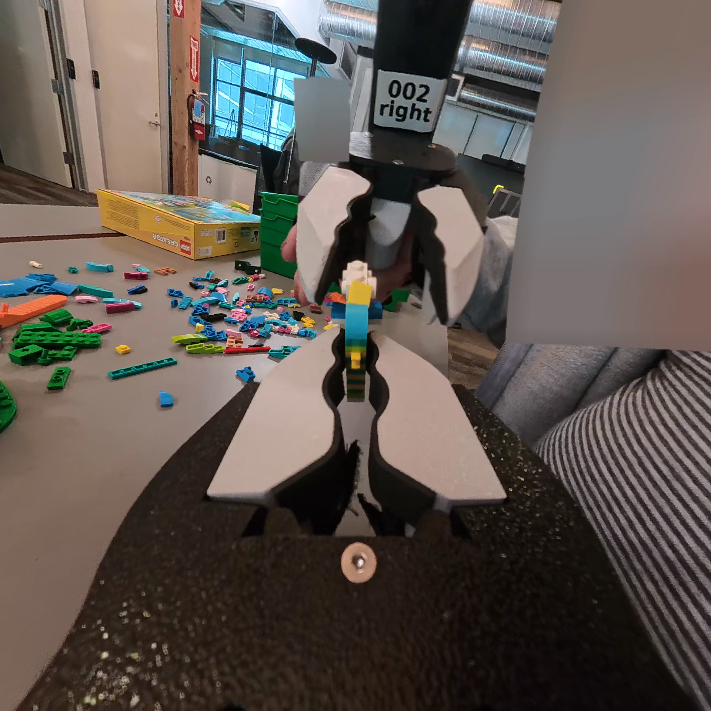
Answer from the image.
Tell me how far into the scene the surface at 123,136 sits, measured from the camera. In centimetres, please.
366.6 centimetres
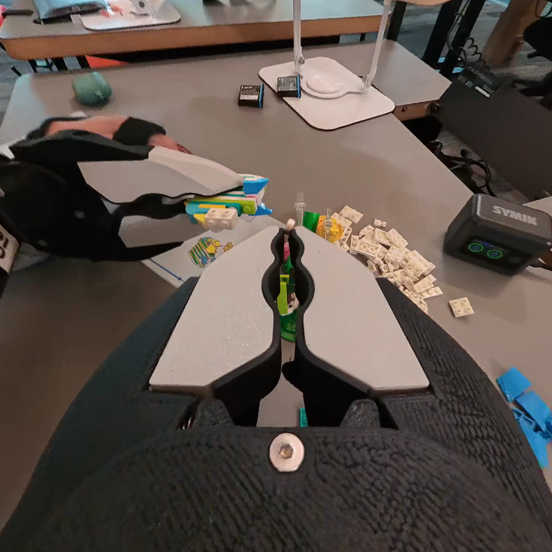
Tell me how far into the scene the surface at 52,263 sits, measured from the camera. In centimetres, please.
30.5 centimetres
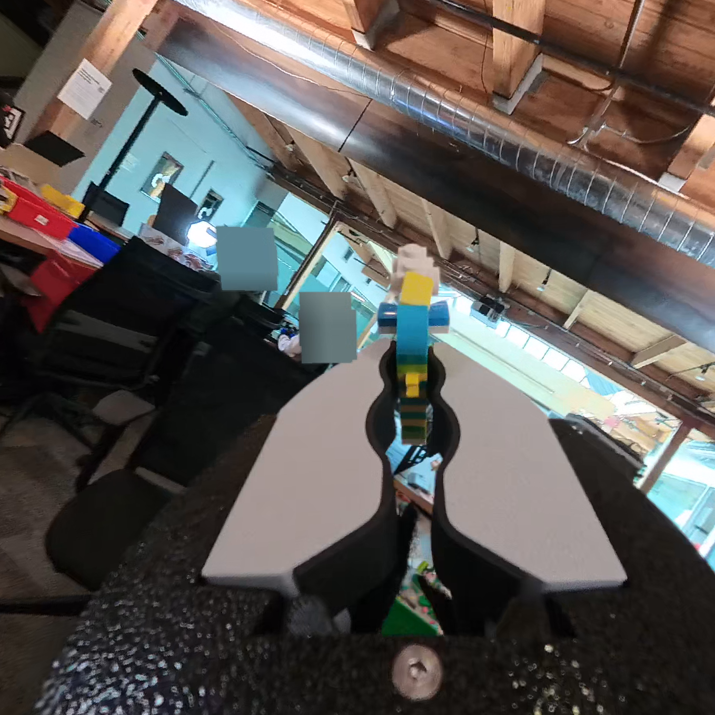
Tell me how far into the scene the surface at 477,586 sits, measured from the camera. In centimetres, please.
6.7 centimetres
